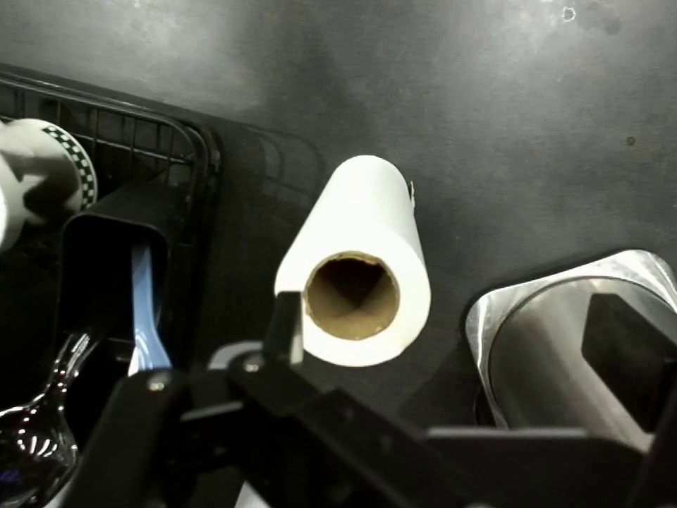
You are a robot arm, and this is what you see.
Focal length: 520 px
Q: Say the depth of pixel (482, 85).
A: Around 37.7 cm.
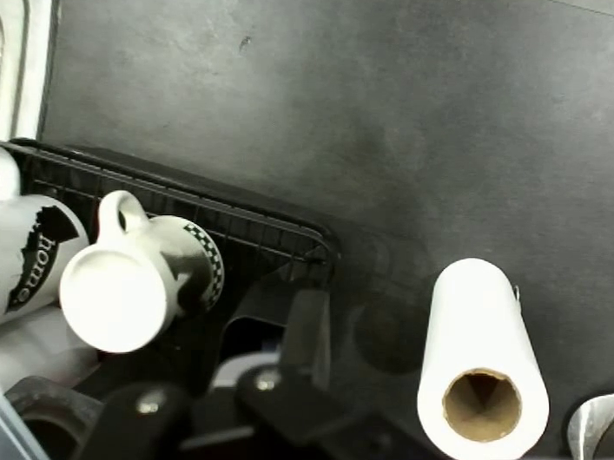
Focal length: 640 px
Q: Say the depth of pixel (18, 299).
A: Around 45.2 cm.
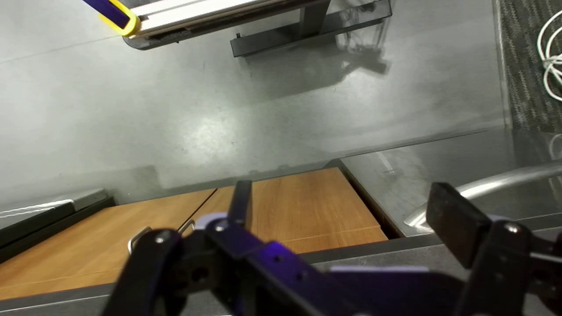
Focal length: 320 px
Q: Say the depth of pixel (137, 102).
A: Around 133.6 cm.
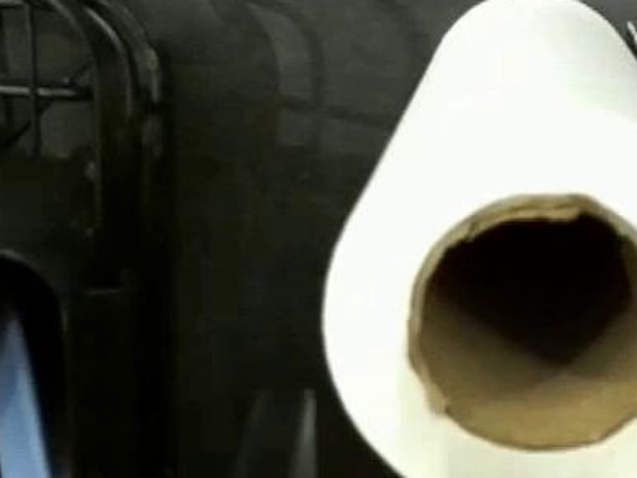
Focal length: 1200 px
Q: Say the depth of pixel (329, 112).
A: Around 38.2 cm.
